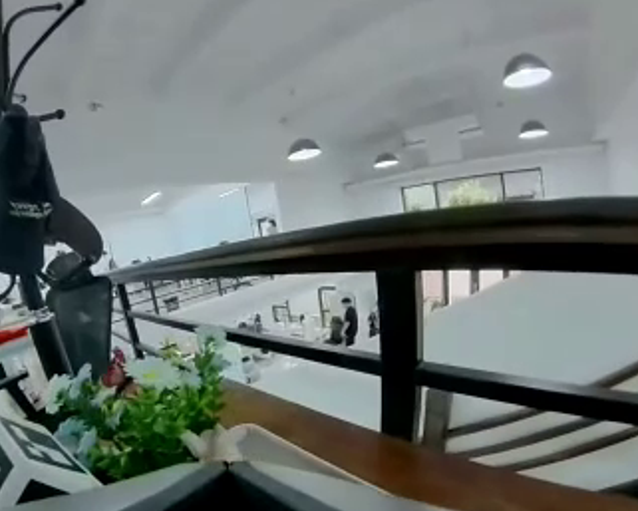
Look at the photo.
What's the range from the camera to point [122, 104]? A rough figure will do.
10 feet
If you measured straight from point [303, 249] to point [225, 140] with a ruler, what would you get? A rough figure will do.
15 feet
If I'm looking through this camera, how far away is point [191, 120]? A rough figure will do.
13 feet
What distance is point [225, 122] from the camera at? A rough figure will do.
14 feet
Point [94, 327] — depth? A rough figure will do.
3 feet
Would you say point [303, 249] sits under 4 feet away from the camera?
yes
